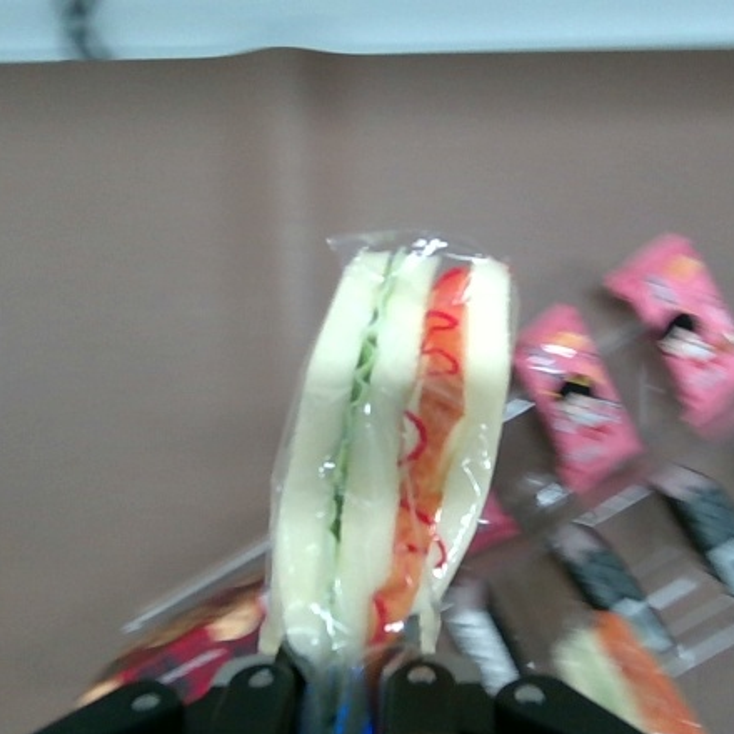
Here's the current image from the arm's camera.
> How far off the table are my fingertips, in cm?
36.6
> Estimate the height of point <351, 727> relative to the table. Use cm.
41.2
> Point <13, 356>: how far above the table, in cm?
0.0
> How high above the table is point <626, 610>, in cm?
14.5
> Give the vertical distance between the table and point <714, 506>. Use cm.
14.5
